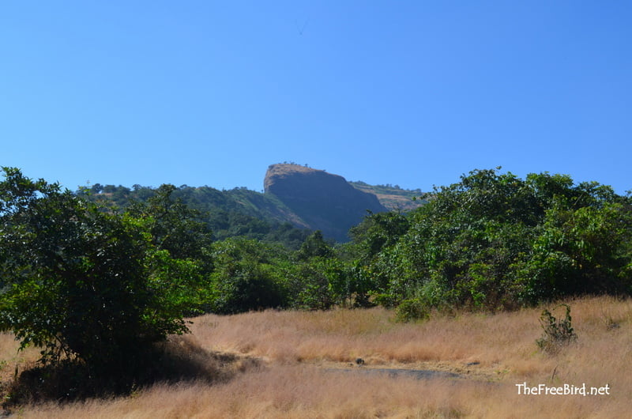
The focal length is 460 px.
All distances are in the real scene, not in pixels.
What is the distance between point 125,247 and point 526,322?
9.04 meters

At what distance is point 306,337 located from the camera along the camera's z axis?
12.3 metres

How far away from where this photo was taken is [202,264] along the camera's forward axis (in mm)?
21312

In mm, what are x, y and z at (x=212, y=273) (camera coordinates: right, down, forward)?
(-5114, 3170, 22594)

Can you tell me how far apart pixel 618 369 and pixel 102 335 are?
8863 mm

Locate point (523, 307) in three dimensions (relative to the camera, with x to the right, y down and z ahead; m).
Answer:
(5.78, 2.72, 12.78)

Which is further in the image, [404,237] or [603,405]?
[404,237]

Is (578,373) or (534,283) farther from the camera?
(534,283)

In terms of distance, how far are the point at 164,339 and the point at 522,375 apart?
7.08 m

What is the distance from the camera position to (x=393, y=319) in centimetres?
1462

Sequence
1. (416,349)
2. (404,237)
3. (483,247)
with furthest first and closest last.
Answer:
(404,237) > (483,247) > (416,349)

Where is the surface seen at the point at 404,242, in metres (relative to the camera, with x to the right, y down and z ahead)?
(3.68, 1.36, 18.98)

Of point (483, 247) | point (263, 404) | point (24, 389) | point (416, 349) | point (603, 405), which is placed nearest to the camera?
point (603, 405)

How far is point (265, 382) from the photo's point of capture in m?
7.71

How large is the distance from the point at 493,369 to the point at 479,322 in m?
3.30

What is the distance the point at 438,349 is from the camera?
32.2 ft

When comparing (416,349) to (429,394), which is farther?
(416,349)

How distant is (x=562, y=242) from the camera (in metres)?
13.0

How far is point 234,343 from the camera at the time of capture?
41.1 feet

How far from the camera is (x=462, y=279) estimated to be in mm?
14555

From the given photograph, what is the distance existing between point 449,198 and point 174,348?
46.7 feet

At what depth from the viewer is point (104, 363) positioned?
8.85 metres

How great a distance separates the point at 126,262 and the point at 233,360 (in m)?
3.65
